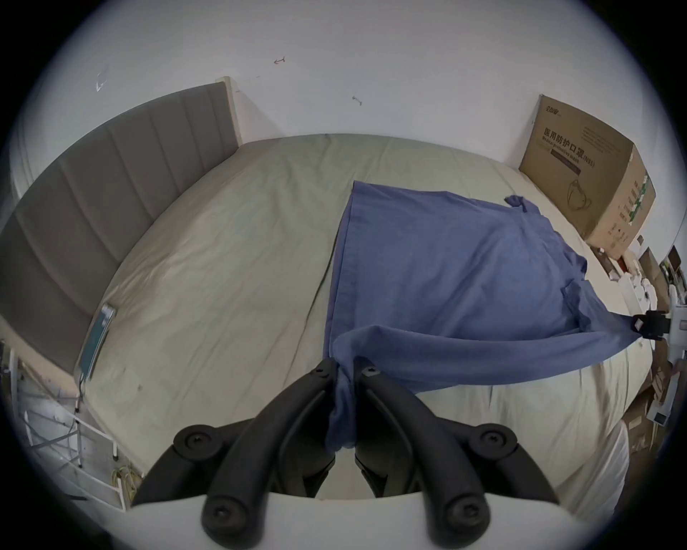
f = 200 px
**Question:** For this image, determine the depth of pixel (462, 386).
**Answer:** Roughly 177 millimetres.

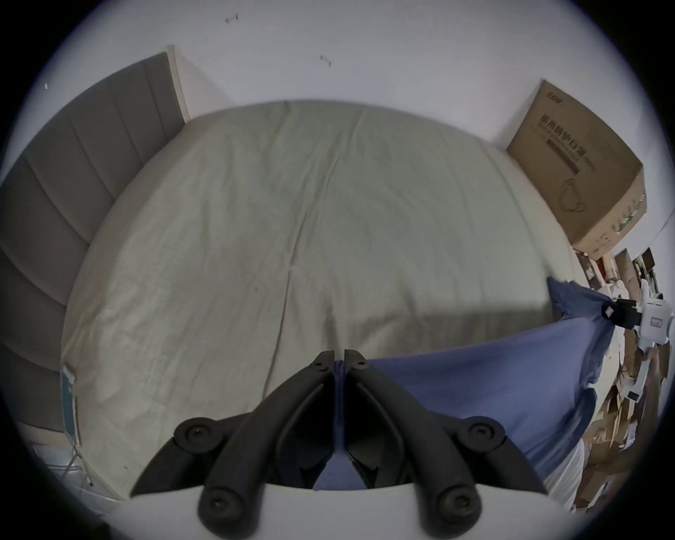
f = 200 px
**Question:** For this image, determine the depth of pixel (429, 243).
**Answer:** Roughly 271 millimetres.

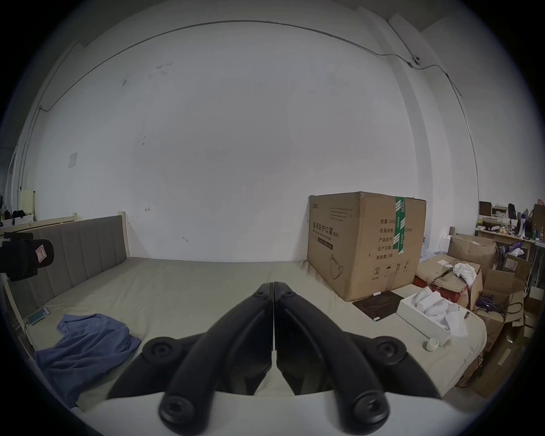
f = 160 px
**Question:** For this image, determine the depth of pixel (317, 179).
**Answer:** Roughly 1160 millimetres.

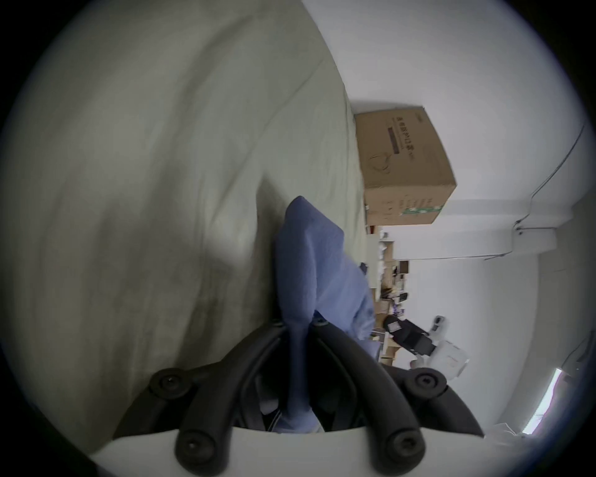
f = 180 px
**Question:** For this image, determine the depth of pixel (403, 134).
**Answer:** Roughly 754 millimetres.

